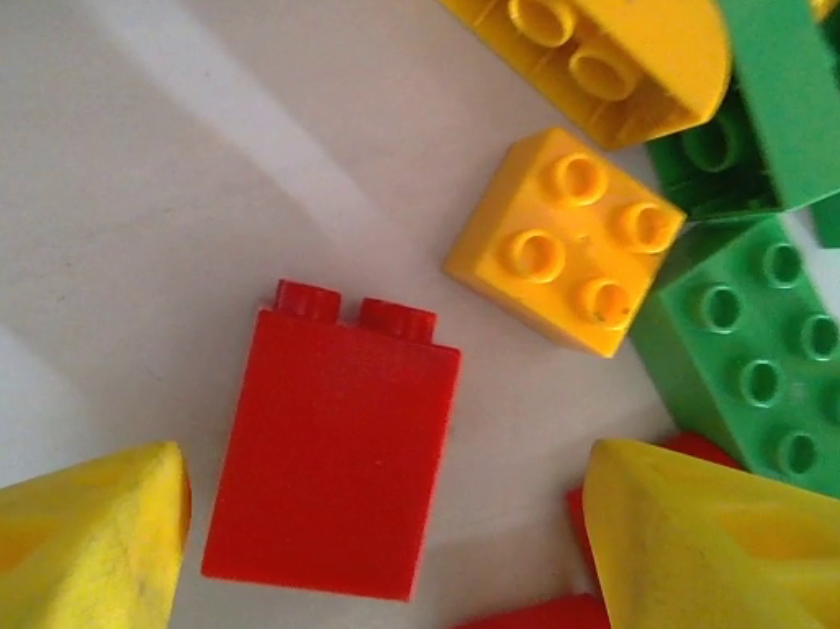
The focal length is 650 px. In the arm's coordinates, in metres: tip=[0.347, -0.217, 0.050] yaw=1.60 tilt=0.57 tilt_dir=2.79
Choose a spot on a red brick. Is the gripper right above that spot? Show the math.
Red brick: at (331, 461)
Spot straight below the gripper: (384, 472)
Offset right in the picture ≈ -0.008 m
Offset up in the picture ≈ 0.002 m
Picture right, in the arm's axes = (cos(yaw), sin(yaw)) = (cos(1.60), sin(1.60)) = (-0.029, 1.000)
Picture up, in the arm's axes = (-sin(yaw), cos(yaw)) = (-1.000, -0.029)
Move = offset right × picture right + offset up × picture up = -0.008 × (-0.029, 1.000) + 0.002 × (-1.000, -0.029) = (-0.002, -0.008) m
Goal = tip + move = (0.347, -0.217) + (-0.002, -0.008) = (0.345, -0.225) m
Length of the move = √((-0.002)² + (-0.008)²) = 0.008 m
Lined up (within 0.02 m)? 0.008 < 0.02, so yes
